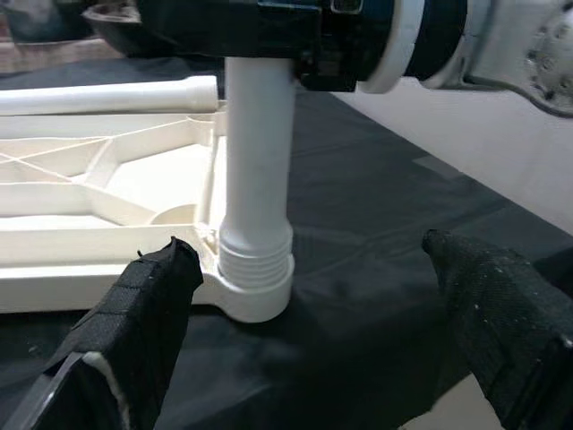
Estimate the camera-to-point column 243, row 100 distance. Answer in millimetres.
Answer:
173 millimetres
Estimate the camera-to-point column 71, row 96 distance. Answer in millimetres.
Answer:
459 millimetres
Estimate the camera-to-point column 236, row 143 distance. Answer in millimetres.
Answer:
186 millimetres
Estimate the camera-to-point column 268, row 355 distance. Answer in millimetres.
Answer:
229 millimetres
